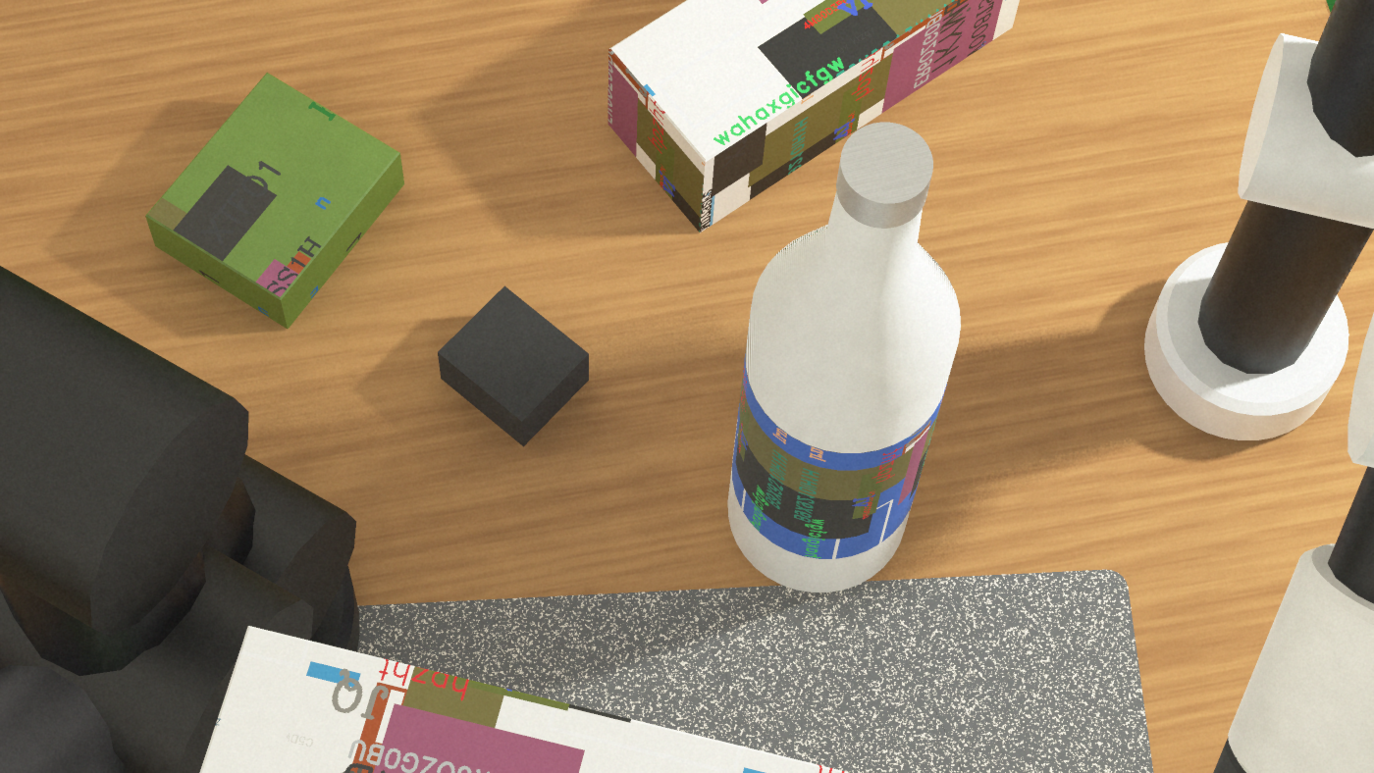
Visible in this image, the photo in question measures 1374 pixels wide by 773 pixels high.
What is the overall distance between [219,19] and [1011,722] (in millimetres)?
480

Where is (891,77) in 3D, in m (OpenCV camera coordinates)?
(0.091, -0.137, 1.195)

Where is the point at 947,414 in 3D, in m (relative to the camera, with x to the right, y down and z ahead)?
(0.112, 0.012, 1.162)

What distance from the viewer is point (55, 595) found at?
2.697 ft

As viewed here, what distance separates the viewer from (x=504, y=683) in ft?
3.625

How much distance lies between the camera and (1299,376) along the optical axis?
1.135 meters

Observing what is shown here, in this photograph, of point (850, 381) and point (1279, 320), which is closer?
point (850, 381)

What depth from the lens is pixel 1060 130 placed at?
1.221 m

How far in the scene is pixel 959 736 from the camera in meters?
1.102

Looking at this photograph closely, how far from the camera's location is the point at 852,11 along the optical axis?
3.828 feet

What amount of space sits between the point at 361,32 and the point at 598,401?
0.702 ft

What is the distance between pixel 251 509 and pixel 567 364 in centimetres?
19.5

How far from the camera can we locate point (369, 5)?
123.7 centimetres

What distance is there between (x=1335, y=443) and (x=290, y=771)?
55.6 cm

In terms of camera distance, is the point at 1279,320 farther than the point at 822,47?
No

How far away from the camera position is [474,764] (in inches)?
30.78

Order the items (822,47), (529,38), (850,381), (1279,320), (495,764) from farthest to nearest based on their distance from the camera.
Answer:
(529,38), (822,47), (1279,320), (850,381), (495,764)

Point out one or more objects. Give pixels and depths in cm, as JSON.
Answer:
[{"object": "box", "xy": [276, 199], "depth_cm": 116.1}, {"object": "bottle", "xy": [844, 376], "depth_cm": 94.4}]
